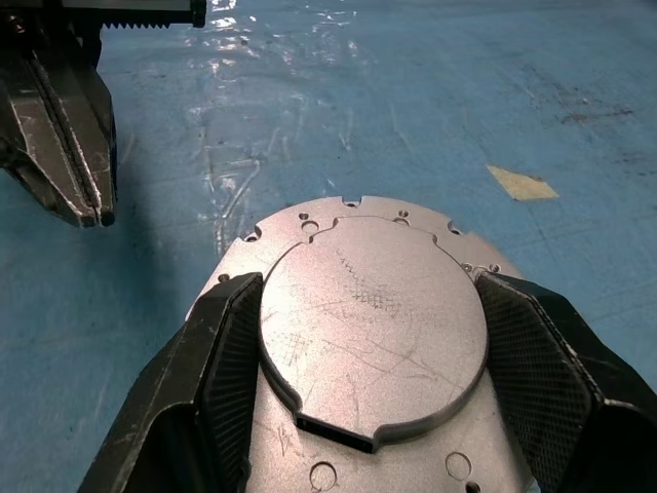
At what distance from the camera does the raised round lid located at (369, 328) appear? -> The z-distance from the camera to the raised round lid located at (369, 328) is 9.2 centimeters.
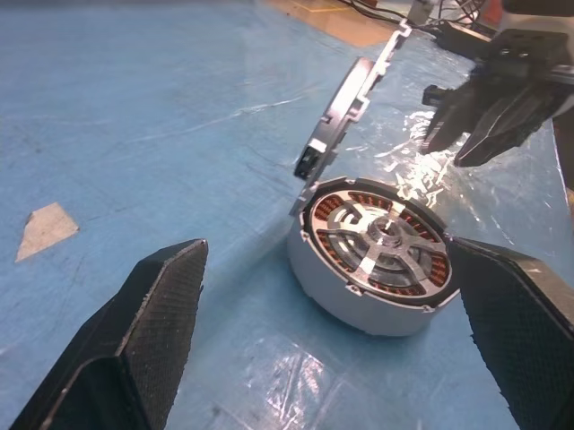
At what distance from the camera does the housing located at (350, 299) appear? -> The z-distance from the camera to the housing located at (350, 299) is 15.0 centimeters.
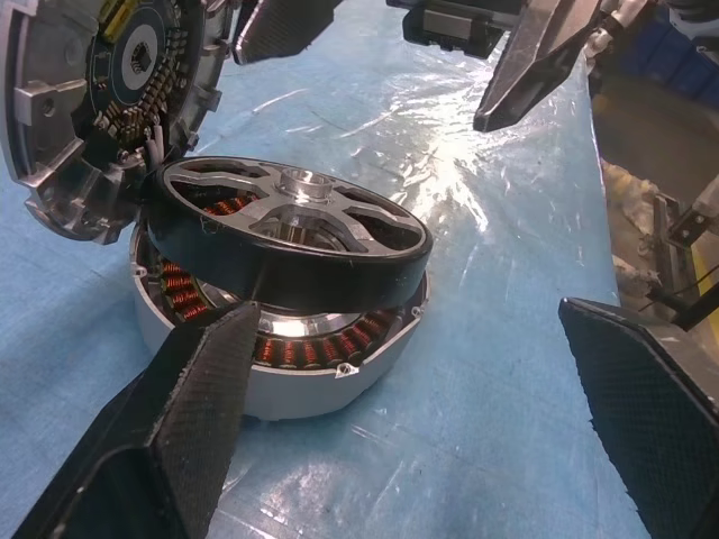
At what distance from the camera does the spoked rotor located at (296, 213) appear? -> The z-distance from the camera to the spoked rotor located at (296, 213) is 13.6 centimeters.
